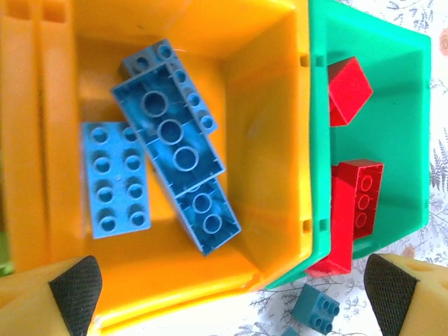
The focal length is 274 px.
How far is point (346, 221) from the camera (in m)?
0.19
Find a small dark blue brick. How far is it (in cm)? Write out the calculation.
Location: (316, 306)
Edge pixels: (297, 300), (333, 317)
Apparent span = √((333 − 297)² + (317 − 300)²) = 40 px
Actual span ≈ 3.5 cm
Depth = focal length × actual span / apparent span = 274 × 3.5 / 40 = 24.0 cm
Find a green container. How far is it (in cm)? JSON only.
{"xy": [399, 140], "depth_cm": 21.9}
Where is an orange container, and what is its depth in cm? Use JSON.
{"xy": [273, 140], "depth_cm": 16.1}
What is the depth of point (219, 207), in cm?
17.4
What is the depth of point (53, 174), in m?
0.10
